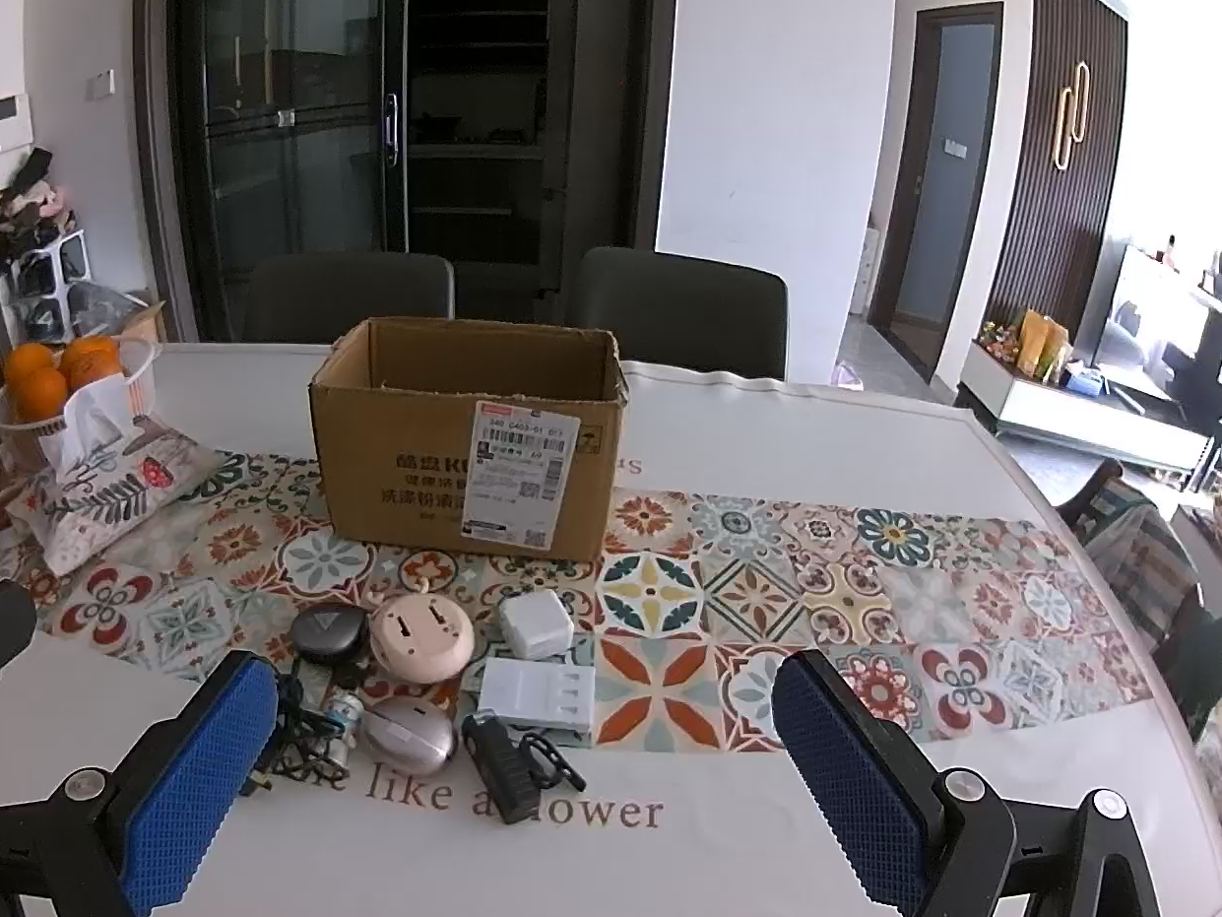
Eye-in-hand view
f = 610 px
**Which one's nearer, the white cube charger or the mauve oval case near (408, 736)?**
mauve oval case

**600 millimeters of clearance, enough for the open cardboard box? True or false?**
true

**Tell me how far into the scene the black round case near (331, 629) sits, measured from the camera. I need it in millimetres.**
411

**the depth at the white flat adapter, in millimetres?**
391

